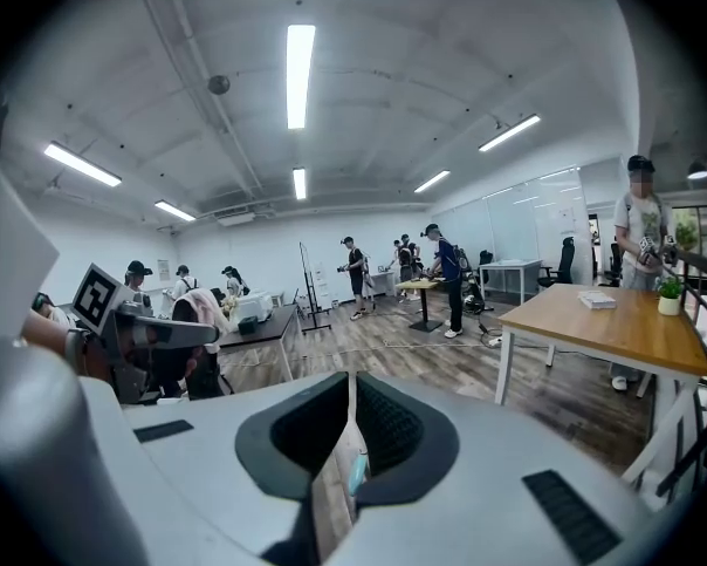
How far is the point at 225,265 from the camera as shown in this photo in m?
4.42

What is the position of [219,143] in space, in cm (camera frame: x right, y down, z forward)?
(-210.3, -221.6, 193.6)

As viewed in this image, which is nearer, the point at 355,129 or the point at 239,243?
the point at 355,129

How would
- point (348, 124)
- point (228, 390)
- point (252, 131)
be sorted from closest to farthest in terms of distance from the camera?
point (228, 390)
point (252, 131)
point (348, 124)

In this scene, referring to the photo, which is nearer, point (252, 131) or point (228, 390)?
point (228, 390)

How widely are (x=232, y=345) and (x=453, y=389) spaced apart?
5.862ft

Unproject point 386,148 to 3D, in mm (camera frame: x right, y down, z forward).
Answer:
(798, -3187, 3562)

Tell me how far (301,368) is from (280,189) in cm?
439.5

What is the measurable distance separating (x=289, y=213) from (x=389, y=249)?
3.12m

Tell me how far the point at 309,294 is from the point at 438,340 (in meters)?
2.32

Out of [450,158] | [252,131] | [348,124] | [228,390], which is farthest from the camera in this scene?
[450,158]

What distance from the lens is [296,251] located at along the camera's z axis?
4860 mm

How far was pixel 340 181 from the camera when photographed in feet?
15.50

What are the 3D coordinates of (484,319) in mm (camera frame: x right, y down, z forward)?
(2104, 579, 2444)

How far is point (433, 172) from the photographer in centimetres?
466.9

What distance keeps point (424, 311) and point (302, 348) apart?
6.492 feet

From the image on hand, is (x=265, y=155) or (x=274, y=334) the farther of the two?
(x=265, y=155)

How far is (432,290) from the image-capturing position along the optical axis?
5220 mm

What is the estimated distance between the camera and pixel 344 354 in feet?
7.40

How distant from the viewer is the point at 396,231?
5511 mm

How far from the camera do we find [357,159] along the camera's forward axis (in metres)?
3.91

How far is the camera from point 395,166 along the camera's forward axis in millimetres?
4427

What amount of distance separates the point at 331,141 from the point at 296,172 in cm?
130.0
